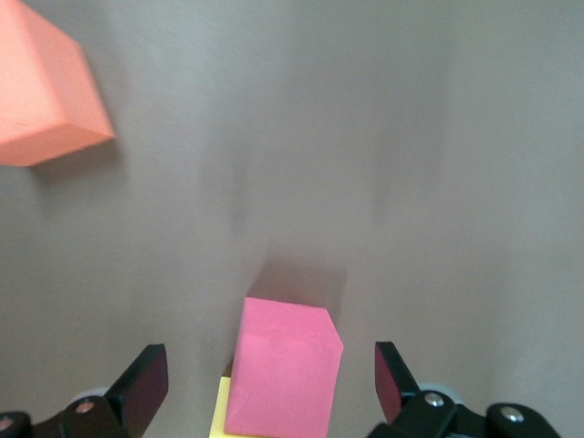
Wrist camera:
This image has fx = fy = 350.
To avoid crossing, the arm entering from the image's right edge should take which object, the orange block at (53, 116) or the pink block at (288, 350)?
The pink block

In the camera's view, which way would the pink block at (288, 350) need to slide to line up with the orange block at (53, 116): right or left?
Left

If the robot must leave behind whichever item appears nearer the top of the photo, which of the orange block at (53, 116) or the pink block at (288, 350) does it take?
The pink block

